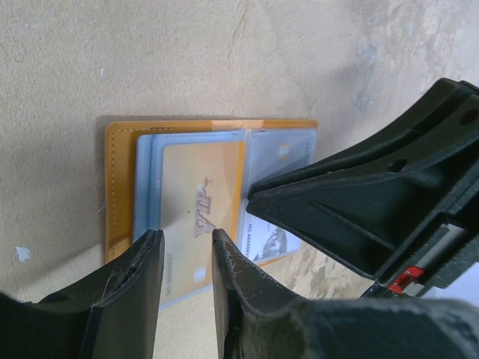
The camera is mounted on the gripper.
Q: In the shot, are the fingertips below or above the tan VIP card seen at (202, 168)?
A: In the shot, the fingertips are below the tan VIP card seen at (202, 168).
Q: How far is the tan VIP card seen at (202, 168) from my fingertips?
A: That's about 3.8 centimetres.
